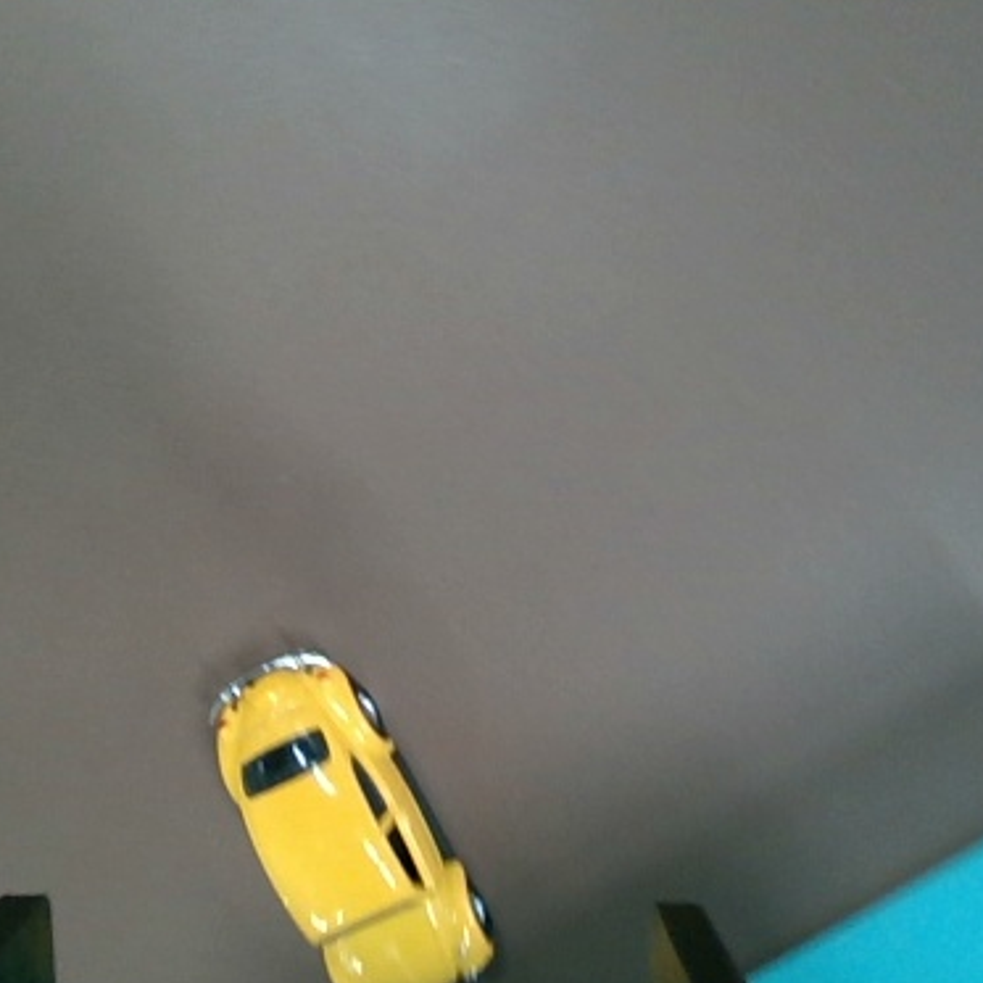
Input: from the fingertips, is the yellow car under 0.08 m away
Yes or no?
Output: No.
